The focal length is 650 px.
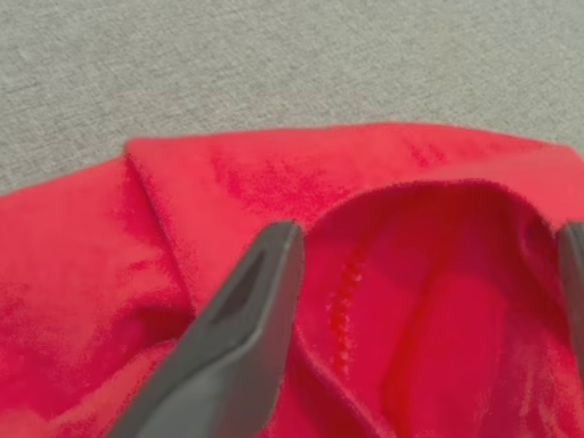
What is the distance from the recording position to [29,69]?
233 mm

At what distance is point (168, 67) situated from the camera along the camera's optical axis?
247mm

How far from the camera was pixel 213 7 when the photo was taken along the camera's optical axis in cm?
27.7

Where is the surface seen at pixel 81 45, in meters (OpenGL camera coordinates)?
(-0.073, 0.062, -0.246)

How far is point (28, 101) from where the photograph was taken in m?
0.225

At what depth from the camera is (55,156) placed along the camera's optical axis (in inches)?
8.33

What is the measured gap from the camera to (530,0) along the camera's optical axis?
339 millimetres

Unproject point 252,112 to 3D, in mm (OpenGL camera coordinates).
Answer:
(-13, 38, -239)

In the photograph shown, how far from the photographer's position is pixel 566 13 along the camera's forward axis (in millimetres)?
340

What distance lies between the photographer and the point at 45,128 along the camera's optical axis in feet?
0.715

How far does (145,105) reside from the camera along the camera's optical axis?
0.760 feet

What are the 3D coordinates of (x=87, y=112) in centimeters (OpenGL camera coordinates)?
(-6.5, 3.5, -22.6)
